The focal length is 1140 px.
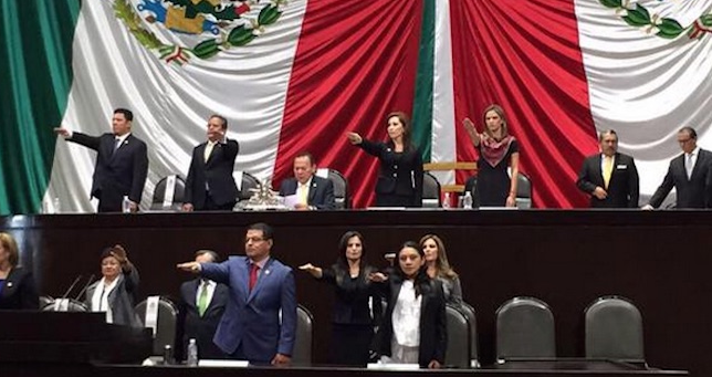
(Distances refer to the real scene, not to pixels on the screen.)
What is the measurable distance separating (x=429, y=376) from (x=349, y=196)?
184 inches

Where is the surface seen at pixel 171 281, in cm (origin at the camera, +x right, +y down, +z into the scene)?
(-138, 70, 857)

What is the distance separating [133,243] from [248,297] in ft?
7.75

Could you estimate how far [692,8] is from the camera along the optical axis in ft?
36.1

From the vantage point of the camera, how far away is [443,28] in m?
11.3

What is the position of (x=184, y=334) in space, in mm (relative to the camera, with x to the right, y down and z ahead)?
(-1153, 979, 7640)

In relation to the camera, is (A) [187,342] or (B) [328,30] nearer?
(A) [187,342]

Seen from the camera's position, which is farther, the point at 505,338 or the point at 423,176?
the point at 423,176

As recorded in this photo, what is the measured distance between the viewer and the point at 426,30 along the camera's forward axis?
11.3 m

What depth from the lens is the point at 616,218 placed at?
8.09 metres

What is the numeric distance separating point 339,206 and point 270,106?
2.56 metres

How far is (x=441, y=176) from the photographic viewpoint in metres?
10.9

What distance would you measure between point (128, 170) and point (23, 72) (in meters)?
2.82

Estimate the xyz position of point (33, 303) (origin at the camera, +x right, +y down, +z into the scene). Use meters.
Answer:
(-1.93, 0.69, 6.81)

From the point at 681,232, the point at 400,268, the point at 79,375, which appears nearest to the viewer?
the point at 79,375

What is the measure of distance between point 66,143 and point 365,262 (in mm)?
4943

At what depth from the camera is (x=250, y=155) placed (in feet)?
38.2

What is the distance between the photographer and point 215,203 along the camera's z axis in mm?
9288

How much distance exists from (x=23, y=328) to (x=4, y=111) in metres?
6.71

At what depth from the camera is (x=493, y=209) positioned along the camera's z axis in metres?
8.20

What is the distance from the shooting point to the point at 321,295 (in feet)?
27.0

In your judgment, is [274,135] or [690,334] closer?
[690,334]

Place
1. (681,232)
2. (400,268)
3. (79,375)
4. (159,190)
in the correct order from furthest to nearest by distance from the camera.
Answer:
(159,190) → (681,232) → (400,268) → (79,375)
